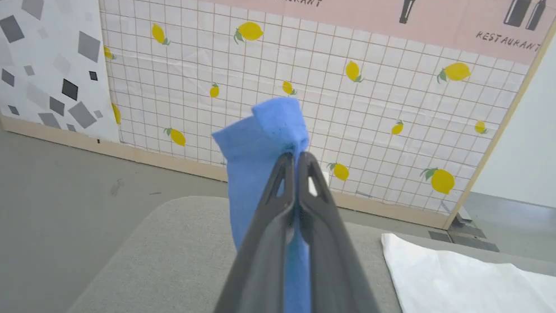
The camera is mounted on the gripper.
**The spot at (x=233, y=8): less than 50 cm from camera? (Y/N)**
N.

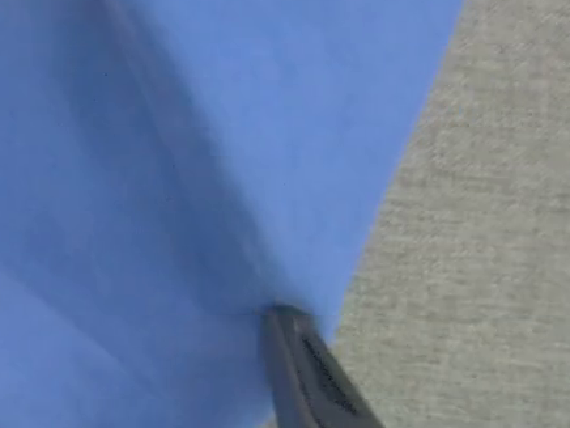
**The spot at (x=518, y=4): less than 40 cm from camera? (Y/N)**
Y.

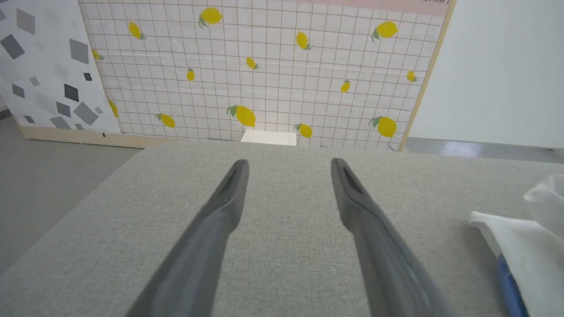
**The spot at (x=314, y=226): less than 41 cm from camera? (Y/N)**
Y.

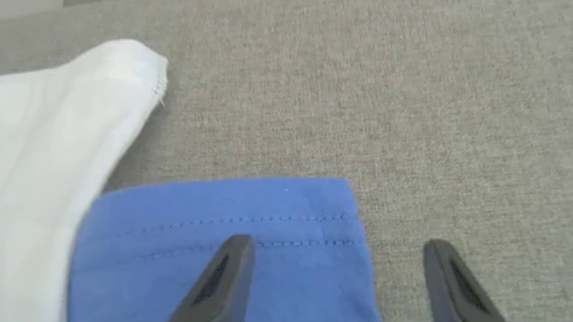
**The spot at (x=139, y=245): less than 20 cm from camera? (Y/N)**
Y.

